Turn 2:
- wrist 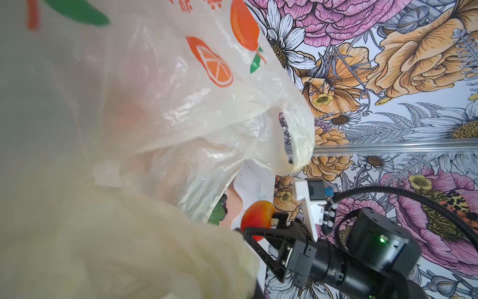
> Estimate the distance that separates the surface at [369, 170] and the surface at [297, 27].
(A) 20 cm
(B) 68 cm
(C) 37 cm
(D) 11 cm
(B) 68 cm
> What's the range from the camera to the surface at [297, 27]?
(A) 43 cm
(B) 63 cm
(A) 43 cm
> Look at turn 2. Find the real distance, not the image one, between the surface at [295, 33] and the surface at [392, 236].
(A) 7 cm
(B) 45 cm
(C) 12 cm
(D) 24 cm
(B) 45 cm
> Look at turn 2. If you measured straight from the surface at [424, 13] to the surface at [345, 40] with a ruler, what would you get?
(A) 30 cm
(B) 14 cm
(B) 14 cm
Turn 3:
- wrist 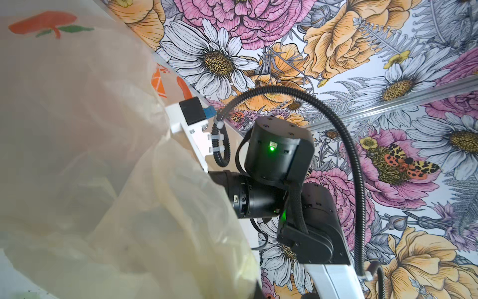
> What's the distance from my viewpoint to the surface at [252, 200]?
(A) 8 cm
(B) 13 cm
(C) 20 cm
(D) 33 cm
(C) 20 cm
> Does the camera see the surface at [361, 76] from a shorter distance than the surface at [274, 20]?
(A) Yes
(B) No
(B) No
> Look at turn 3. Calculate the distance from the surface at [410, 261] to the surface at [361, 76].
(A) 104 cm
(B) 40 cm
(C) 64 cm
(C) 64 cm
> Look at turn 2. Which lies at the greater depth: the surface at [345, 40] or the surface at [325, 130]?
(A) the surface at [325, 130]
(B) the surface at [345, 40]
(A) the surface at [325, 130]
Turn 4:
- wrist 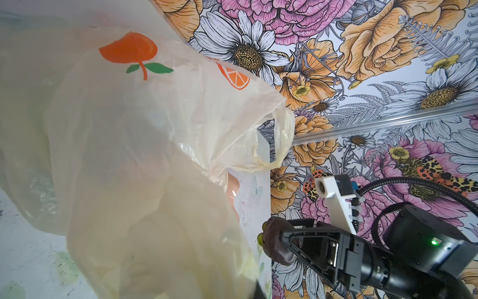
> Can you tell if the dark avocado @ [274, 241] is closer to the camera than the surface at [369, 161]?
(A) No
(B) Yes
(B) Yes
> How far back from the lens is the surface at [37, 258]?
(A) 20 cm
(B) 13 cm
(A) 20 cm
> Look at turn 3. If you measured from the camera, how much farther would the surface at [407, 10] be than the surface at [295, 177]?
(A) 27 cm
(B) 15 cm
(A) 27 cm
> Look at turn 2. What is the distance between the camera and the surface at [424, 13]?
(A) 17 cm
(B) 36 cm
(B) 36 cm
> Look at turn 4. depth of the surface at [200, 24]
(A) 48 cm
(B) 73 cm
(A) 48 cm
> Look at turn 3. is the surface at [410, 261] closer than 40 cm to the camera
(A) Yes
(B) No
(B) No
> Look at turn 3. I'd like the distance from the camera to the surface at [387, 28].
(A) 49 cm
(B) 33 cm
(A) 49 cm
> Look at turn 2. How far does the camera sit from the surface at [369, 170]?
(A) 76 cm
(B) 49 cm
(A) 76 cm
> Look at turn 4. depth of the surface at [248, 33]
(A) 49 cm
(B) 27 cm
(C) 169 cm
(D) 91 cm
(A) 49 cm
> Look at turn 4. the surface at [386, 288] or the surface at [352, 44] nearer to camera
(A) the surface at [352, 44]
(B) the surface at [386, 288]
(B) the surface at [386, 288]
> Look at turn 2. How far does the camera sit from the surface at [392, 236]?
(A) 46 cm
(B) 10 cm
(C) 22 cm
(C) 22 cm
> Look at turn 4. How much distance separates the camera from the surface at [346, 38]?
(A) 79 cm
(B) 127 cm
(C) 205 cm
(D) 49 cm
(D) 49 cm
